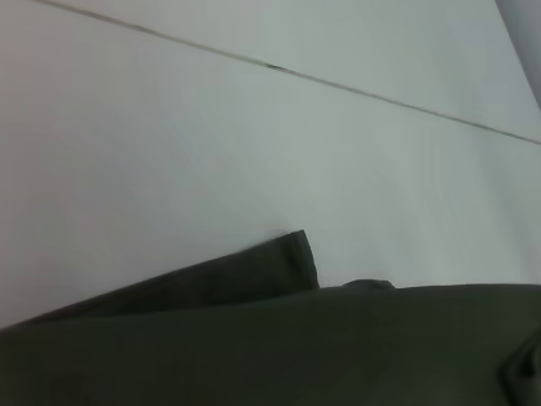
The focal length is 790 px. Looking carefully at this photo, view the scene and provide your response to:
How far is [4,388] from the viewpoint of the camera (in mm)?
283

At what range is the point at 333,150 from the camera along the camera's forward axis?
1.708 ft

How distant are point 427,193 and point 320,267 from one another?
16.9 cm

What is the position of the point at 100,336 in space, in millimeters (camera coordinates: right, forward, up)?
(-63, 301, -50)

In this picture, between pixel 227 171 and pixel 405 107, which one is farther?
pixel 405 107

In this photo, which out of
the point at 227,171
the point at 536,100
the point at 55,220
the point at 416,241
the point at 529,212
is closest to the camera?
the point at 55,220

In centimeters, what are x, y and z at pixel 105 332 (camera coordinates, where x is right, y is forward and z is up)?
(-6.2, 30.3, -4.9)

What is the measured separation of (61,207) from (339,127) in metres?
0.244

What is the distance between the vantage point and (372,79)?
0.604 metres

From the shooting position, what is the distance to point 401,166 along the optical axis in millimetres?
581

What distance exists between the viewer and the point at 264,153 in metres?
0.464

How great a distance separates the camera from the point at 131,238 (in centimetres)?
36.4

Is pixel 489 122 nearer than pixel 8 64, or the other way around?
pixel 8 64

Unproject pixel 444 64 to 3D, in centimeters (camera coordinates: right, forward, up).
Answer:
(16.1, 72.1, 12.9)

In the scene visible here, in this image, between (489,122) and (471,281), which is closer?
(471,281)

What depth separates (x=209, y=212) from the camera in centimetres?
40.7

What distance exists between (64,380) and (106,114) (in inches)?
5.64

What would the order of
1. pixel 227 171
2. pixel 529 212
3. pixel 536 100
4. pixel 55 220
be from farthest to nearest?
1. pixel 536 100
2. pixel 529 212
3. pixel 227 171
4. pixel 55 220

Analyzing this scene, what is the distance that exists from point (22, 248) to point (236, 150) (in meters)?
0.154

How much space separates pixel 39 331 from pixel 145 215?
0.095 m

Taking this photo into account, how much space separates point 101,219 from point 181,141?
77mm

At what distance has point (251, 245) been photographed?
421mm

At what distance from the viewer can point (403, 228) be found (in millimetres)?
543
